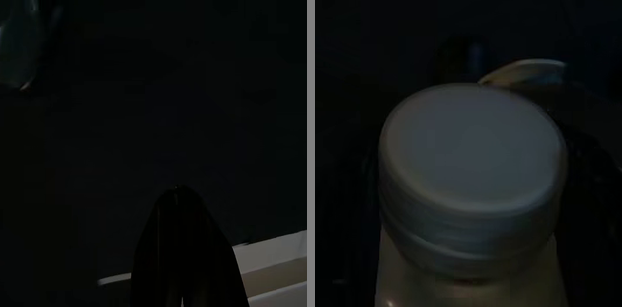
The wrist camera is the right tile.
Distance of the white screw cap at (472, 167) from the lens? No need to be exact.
About 0.08 meters

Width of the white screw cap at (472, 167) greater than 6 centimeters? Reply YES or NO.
NO

